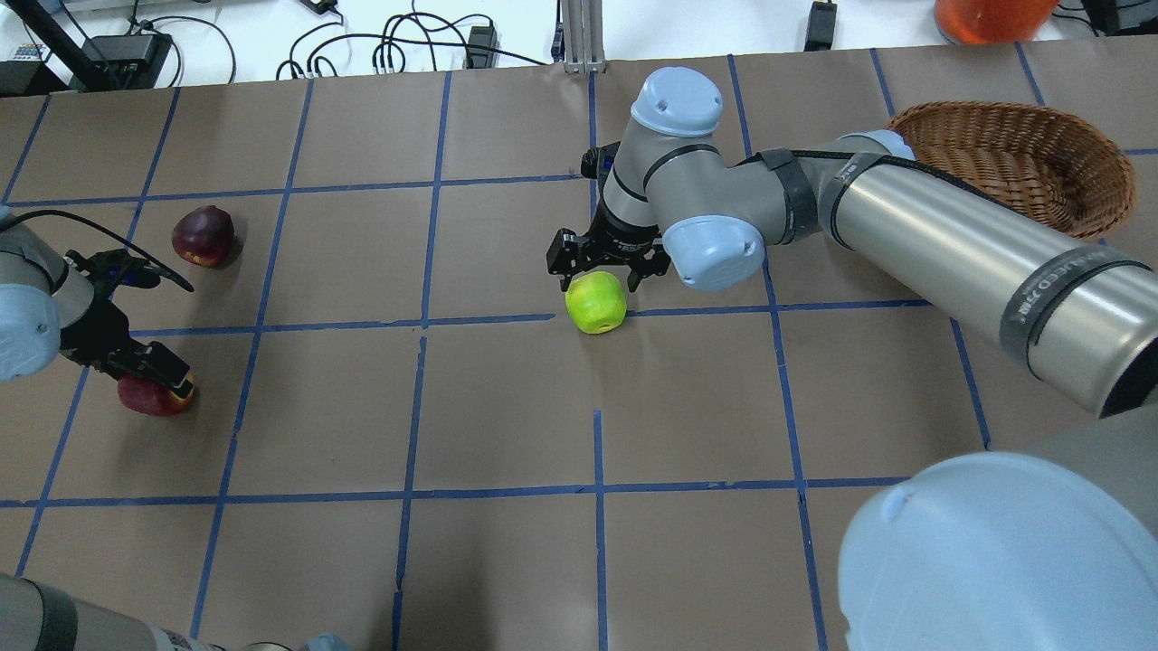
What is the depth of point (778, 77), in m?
1.043
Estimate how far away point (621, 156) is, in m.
0.617
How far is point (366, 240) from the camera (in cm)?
95.5
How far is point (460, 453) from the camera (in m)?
0.810
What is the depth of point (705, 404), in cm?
82.7
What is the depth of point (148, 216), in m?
0.996
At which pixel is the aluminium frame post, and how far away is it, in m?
(582, 20), 0.973 m
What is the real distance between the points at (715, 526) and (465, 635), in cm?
31.7
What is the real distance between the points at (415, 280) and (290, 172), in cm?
31.0
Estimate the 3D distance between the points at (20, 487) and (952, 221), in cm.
109.8
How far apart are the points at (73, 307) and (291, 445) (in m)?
0.285
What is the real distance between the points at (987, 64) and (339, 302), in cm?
109.5
